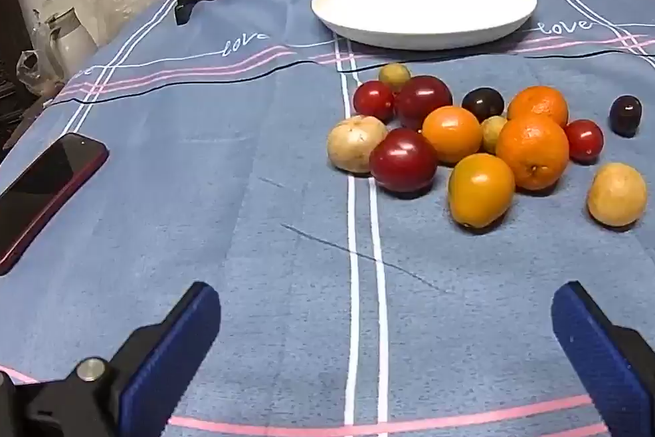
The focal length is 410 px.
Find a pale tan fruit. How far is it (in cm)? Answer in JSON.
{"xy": [352, 140], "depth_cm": 25.8}
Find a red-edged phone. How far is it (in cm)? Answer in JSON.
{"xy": [35, 199], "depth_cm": 25.7}
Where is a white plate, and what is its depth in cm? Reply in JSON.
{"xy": [422, 7], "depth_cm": 47.2}
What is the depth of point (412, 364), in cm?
16.3
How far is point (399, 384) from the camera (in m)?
0.15
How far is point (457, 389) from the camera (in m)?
0.15
